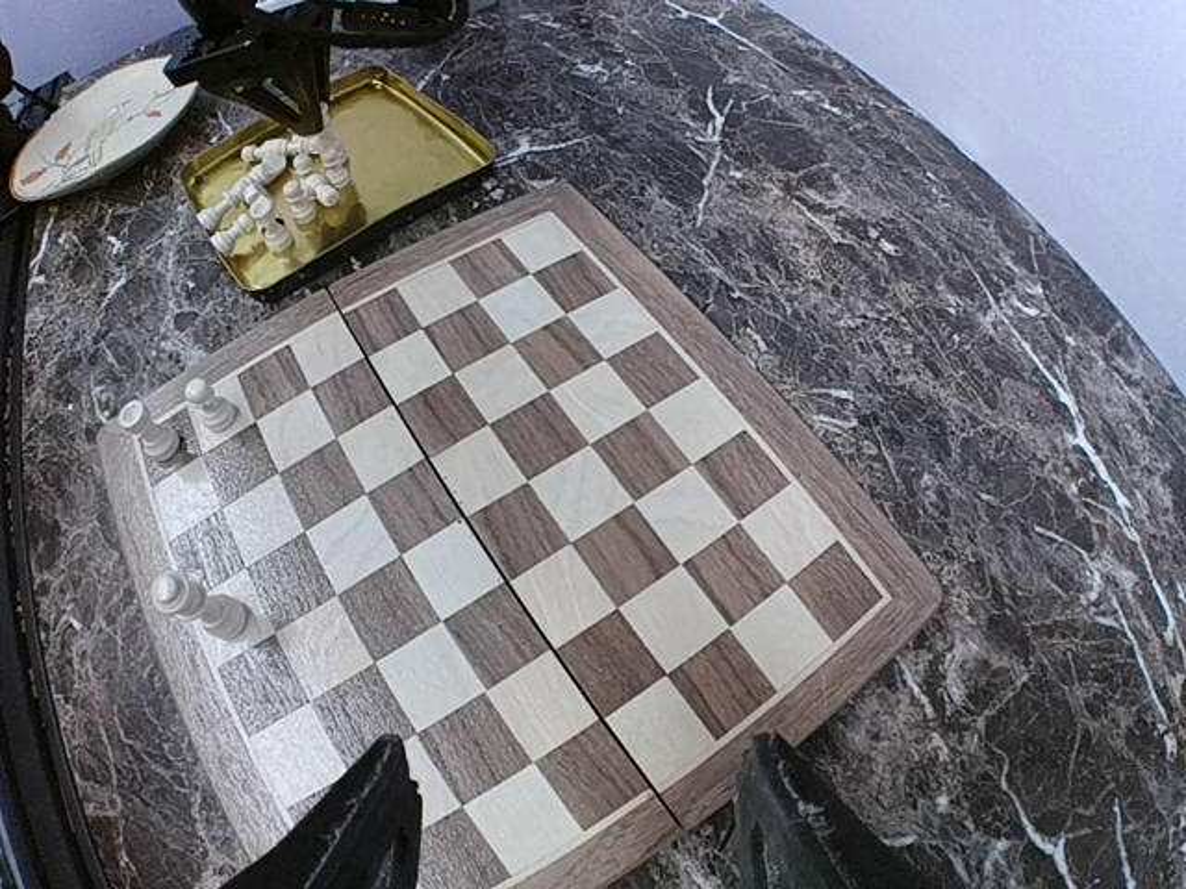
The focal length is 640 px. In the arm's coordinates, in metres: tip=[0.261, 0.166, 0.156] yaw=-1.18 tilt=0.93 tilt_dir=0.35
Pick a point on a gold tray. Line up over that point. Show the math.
Gold tray: pixel (414, 152)
Where the gripper would land: (562, 761)
Offset right in the image ≈ -0.099 m
Offset up in the image ≈ 0.349 m
Image right, in the arm's axes = (cos(yaw), sin(yaw)) = (cos(-1.18), sin(-1.18)) = (0.381, -0.925)
Image up, in the arm's axes = (-sin(yaw), cos(yaw)) = (0.925, 0.381)
Move = offset right × image right + offset up × image up = -0.099 × (0.381, -0.925) + 0.349 × (0.925, 0.381) = (0.285, 0.225) m
Target = tip + move = (0.261, 0.166) + (0.285, 0.225) = (0.546, 0.391) m
Distance to move = √(0.285² + 0.225²) = 0.363 m
Lined up before moving (within 0.02 m)? 0.363 ≥ 0.02, so no
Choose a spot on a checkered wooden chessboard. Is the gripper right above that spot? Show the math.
Checkered wooden chessboard: pixel (640, 578)
Where the gripper would land: (562, 761)
Offset right in the image ≈ 0.029 m
Offset up in the image ≈ 0.067 m
Image right, in the arm's axes = (cos(yaw), sin(yaw)) = (cos(-1.18), sin(-1.18)) = (0.381, -0.925)
Image up, in the arm's axes = (-sin(yaw), cos(yaw)) = (0.925, 0.381)
Move = offset right × image right + offset up × image up = 0.029 × (0.381, -0.925) + 0.067 × (0.925, 0.381) = (0.073, -0.001) m
Target = tip + move = (0.261, 0.166) + (0.073, -0.001) = (0.334, 0.165) m
Distance to move = √(0.073² + (-0.001)²) = 0.073 m
Lined up (within 0.02 m)? 0.073 ≥ 0.02, so no
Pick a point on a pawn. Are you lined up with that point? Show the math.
Pawn: pixel (215, 412)
Where the gripper would land: (562, 761)
Offset right in the image ≈ -0.154 m
Offset up in the image ≈ 0.133 m
Image right, in the arm's axes = (cos(yaw), sin(yaw)) = (cos(-1.18), sin(-1.18)) = (0.381, -0.925)
Image up, in the arm's axes = (-sin(yaw), cos(yaw)) = (0.925, 0.381)
Move = offset right × image right + offset up × image up = -0.154 × (0.381, -0.925) + 0.133 × (0.925, 0.381) = (0.064, 0.193) m
Target = tip + move = (0.261, 0.166) + (0.064, 0.193) = (0.325, 0.359) m
Distance to move = √(0.064² + 0.193²) = 0.203 m
Lined up (within 0.02 m)? 0.203 ≥ 0.02, so no
